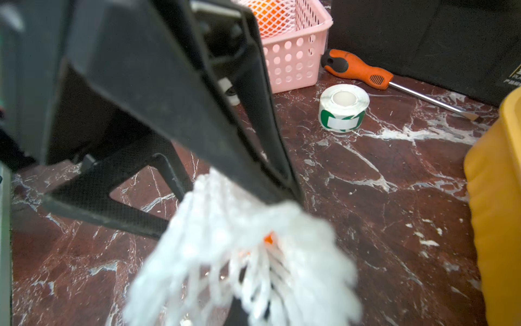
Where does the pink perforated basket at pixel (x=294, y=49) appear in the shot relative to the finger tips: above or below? In the shot, the pink perforated basket at pixel (x=294, y=49) is above the finger tips.
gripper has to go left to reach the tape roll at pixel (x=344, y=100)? No.
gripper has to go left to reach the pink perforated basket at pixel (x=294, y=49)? No.
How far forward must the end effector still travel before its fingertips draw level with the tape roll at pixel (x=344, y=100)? Roughly 169 mm ahead of the tips.
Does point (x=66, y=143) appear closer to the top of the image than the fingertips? Yes.
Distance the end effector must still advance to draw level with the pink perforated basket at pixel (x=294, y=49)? Approximately 201 mm.
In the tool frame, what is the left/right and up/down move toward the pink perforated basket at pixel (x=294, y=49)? Shift 45 mm right and 102 mm up.
